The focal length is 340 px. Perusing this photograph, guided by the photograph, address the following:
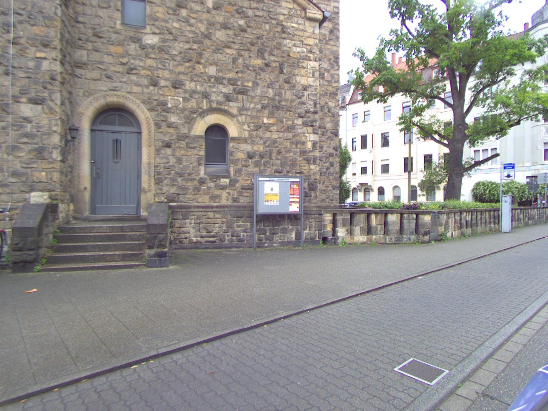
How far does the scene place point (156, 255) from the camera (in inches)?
268

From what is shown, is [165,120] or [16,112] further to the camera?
[165,120]

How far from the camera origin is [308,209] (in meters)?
10.1

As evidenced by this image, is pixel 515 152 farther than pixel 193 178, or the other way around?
pixel 515 152

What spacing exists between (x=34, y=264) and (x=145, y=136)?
400 centimetres

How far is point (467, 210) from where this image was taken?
13.7 meters

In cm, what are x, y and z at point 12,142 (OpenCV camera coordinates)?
(-546, -126, 714)

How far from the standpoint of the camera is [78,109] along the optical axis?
27.7 ft

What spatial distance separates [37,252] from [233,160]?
5.00 meters

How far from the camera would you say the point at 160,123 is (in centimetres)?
895

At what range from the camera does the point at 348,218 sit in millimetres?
10464

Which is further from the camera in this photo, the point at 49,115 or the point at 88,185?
the point at 88,185

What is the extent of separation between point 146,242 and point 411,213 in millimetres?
8222

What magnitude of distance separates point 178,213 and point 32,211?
10.7 ft

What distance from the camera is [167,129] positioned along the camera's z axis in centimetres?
903

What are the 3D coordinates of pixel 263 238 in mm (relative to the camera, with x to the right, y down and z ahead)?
(-298, 914, 9648)

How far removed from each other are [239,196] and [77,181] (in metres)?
4.07

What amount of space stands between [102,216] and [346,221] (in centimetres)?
681

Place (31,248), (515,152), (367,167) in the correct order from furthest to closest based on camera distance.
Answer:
(367,167)
(515,152)
(31,248)

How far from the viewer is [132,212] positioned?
9057 millimetres

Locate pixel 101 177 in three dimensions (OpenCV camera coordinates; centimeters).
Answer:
(-447, -71, 885)

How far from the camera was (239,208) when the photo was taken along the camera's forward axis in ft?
31.2

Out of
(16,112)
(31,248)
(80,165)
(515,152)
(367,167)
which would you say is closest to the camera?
(31,248)
